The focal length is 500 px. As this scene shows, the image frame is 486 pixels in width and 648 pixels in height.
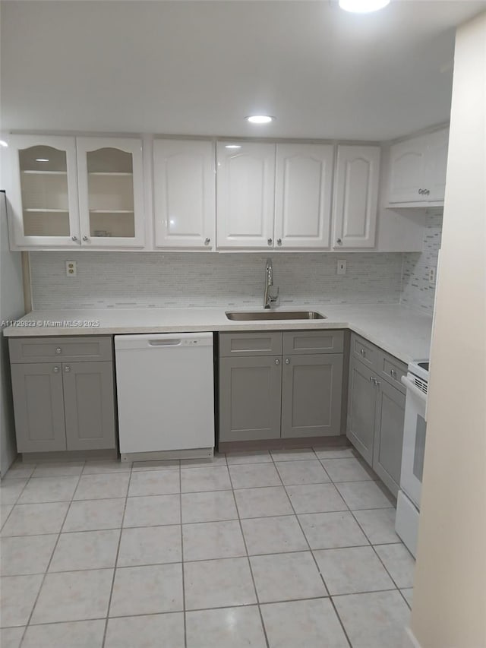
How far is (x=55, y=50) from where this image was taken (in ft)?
5.59

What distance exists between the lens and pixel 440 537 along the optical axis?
1670 millimetres

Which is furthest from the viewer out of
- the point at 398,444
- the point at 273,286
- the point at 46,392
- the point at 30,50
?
the point at 273,286

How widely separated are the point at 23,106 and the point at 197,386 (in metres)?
1.86

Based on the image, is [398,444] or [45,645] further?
[398,444]

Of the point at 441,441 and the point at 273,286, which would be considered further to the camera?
the point at 273,286

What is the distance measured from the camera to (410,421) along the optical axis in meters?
2.38

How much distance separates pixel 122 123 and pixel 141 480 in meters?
2.15

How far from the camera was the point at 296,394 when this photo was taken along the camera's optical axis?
3.38 metres

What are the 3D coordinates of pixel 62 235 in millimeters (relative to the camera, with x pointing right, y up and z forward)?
(-1184, 583, 3256)

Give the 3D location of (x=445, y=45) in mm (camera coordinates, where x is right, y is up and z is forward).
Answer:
(667, 915, 1634)

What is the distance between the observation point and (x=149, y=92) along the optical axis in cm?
220

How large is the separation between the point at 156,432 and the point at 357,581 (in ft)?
5.12

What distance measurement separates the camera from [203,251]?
345 centimetres

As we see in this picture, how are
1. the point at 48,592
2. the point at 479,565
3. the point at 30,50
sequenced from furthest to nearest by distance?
the point at 48,592 > the point at 30,50 > the point at 479,565

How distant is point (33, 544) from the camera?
2.47 m

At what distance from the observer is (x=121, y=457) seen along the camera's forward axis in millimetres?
3289

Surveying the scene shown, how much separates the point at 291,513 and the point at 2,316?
6.89 feet

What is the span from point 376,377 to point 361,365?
0.84 ft

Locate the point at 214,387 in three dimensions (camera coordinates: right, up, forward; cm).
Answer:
(-19, -43, 335)

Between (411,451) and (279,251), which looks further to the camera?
(279,251)

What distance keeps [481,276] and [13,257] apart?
9.59ft

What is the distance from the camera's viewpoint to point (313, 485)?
3.03 m
